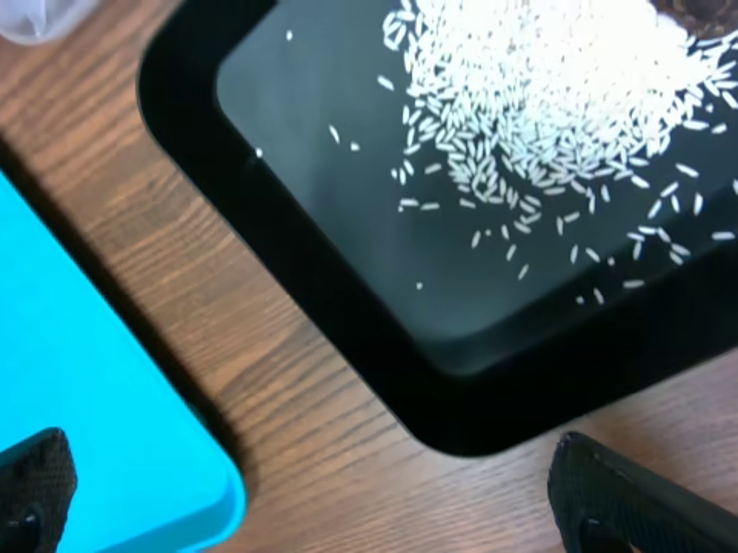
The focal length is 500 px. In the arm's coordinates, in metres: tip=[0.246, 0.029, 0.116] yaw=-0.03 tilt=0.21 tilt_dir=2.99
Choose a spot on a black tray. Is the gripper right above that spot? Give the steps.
Black tray: pixel (478, 386)
Going straight down, the gripper lands at: (373, 245)
Offset right in the picture ~ 0.049 m
Offset up in the picture ~ -0.059 m
Picture right, in the arm's axes = (cos(yaw), sin(yaw)) = (cos(-0.03), sin(-0.03)) = (1.000, -0.030)
Picture up, in the arm's axes = (-sin(yaw), cos(yaw)) = (0.030, 1.000)
Move = offset right * picture right + offset up * picture up = 0.049 * (1.000, -0.030) + (-0.059) * (0.030, 1.000) = (0.047, -0.060) m
Goal = tip + move = (0.246, 0.029) + (0.047, -0.060) = (0.293, -0.031) m
Length of the move = sqrt(0.047**2 + (-0.060)**2) = 0.076 m
Lined up (within 0.02 m)? 0.076 >= 0.02, so no
